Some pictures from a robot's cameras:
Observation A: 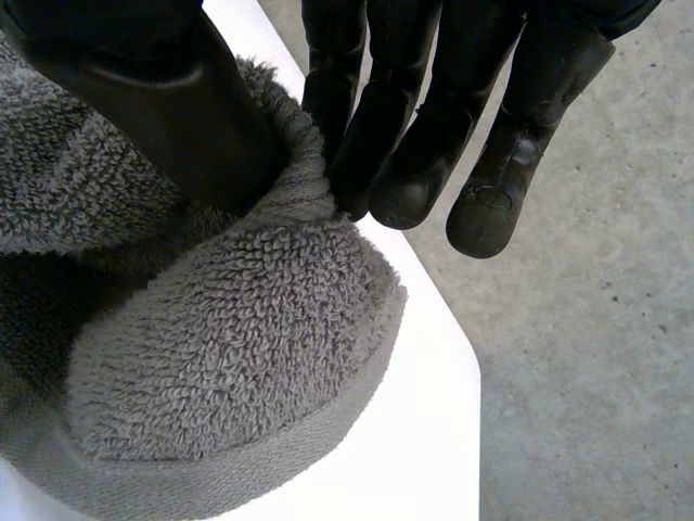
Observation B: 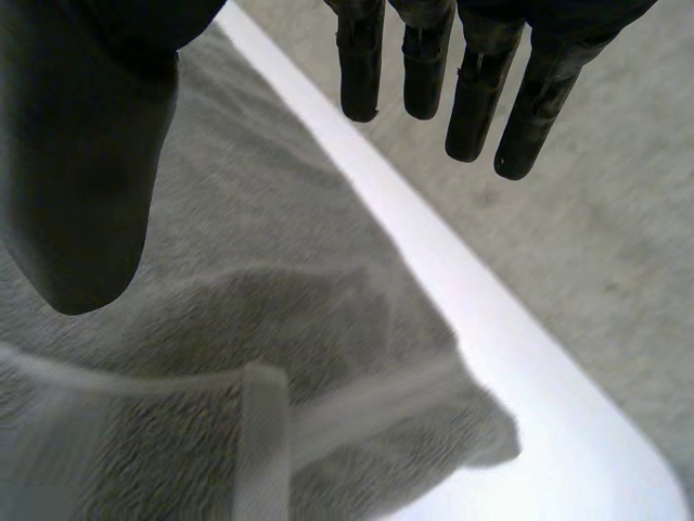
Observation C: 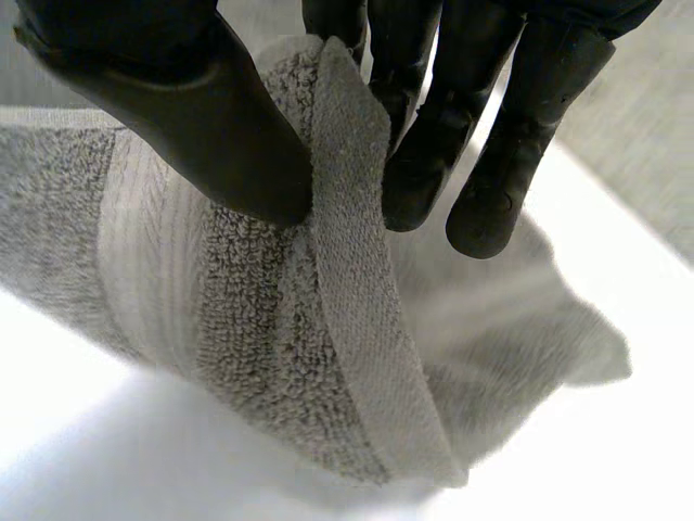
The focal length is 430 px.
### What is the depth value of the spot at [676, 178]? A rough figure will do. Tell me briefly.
It's 20 inches away.

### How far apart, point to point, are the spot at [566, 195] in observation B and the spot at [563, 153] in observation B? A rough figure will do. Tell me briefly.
About 2 inches, straight-line.

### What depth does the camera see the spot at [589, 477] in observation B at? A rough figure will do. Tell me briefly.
16 inches from the camera.

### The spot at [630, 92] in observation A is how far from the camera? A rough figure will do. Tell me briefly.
Roughly 20 inches from the viewpoint.

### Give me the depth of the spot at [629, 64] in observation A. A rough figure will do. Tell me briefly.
Roughly 20 inches.

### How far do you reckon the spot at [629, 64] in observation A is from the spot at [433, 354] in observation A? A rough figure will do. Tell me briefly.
Just about 17 inches.

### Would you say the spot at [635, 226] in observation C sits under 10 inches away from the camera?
no

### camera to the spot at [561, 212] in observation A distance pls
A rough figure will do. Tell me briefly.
It's about 23 inches away.

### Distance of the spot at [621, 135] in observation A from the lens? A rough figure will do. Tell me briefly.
The depth is 21 inches.

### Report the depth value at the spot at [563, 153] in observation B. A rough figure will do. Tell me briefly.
22 inches or so.

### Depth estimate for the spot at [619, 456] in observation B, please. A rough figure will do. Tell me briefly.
Looks like 19 inches.

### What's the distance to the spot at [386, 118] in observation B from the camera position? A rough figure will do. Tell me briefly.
Maybe 27 inches.

